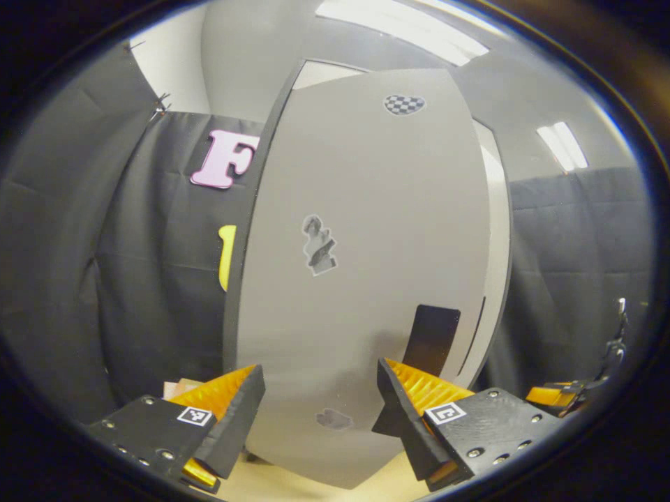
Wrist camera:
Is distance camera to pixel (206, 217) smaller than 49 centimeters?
no
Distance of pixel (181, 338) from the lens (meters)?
0.662 meters
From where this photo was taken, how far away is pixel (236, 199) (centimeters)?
82.4 centimeters
